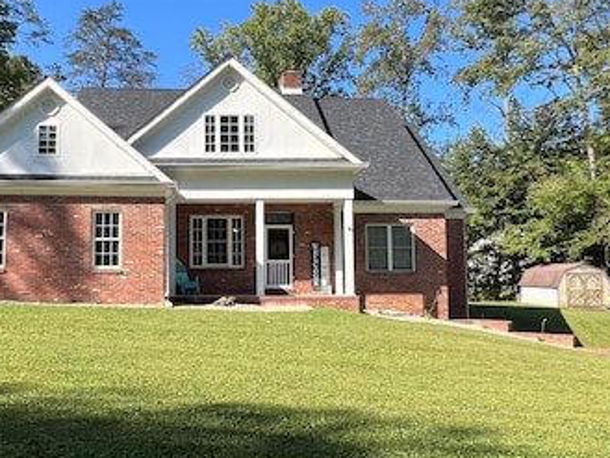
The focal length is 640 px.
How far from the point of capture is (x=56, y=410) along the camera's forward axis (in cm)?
464

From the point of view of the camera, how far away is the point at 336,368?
8.30 m

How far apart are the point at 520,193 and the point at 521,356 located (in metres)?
26.7

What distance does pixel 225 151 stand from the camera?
60.6 feet

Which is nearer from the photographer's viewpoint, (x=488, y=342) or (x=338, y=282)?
(x=488, y=342)

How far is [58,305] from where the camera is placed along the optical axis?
14.0 meters

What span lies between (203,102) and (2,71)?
17113 mm

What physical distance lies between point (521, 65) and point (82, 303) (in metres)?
27.2

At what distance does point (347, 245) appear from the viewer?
17915 mm

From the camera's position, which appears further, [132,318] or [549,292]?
[549,292]

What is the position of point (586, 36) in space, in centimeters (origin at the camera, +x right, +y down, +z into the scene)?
(1361, -948, 3361)

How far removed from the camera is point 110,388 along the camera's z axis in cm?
570

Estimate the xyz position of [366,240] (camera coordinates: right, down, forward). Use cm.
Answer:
(171, 33, 1917)

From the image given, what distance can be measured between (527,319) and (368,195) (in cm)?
798

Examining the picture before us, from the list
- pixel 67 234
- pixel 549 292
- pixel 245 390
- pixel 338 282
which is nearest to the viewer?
pixel 245 390

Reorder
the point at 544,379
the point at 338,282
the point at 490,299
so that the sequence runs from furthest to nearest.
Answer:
1. the point at 490,299
2. the point at 338,282
3. the point at 544,379

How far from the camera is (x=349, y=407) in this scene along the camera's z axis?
583 cm

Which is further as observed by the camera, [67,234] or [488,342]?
[67,234]

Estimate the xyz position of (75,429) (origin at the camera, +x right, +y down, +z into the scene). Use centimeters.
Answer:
(-154, 134, 413)

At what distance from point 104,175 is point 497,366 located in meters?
10.8

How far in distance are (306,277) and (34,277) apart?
7.84m

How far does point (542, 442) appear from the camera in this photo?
4.99 metres

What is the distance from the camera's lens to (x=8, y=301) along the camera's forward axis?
15081mm
